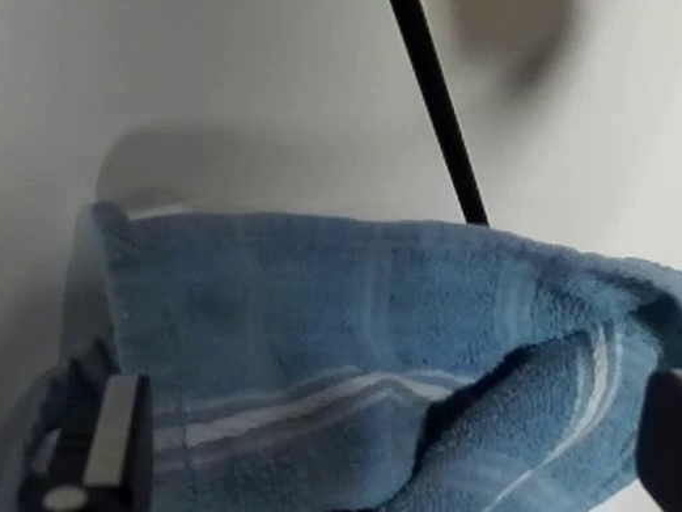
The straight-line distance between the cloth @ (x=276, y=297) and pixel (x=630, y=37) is 181 millimeters.
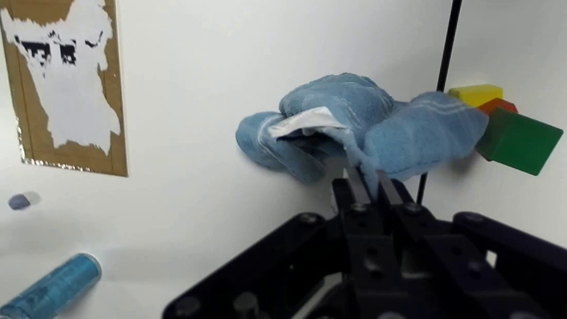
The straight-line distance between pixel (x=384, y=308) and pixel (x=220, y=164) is 534 millimeters.
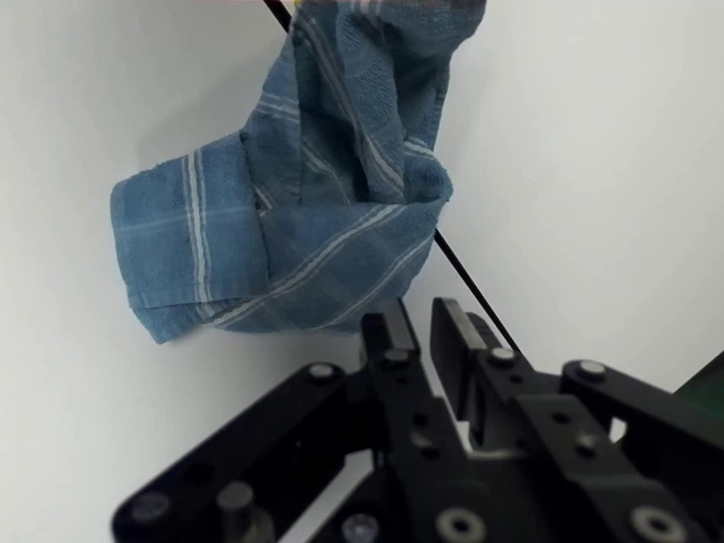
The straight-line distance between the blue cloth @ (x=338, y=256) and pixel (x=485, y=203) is 169 millimeters.
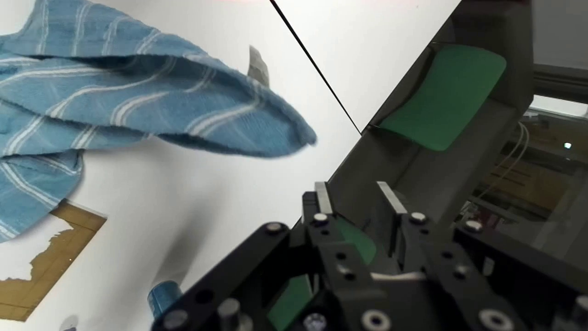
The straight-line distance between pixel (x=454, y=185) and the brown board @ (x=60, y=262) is 1909 millimeters.
